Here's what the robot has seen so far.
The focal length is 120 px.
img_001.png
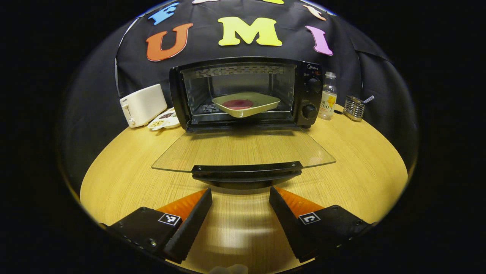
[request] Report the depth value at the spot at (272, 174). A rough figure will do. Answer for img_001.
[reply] Approximately 13 cm.
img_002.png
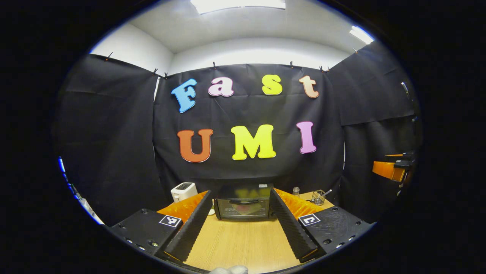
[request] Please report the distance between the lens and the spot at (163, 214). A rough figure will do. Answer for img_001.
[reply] Approximately 6 cm.
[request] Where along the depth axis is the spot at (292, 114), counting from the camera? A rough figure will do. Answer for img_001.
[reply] Approximately 25 cm.
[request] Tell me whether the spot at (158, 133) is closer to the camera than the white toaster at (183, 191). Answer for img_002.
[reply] No.
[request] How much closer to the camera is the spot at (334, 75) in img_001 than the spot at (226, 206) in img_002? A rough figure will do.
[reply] 27 cm.
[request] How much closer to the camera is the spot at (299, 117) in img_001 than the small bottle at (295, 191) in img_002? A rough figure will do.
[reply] 30 cm.
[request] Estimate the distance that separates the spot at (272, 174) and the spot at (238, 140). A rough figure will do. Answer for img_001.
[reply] Approximately 14 cm.
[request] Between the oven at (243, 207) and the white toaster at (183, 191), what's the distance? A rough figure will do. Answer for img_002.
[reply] Approximately 38 cm.
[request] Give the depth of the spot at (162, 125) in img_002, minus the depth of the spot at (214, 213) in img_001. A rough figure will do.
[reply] 74 cm.
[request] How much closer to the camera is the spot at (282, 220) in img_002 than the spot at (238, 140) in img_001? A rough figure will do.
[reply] 17 cm.
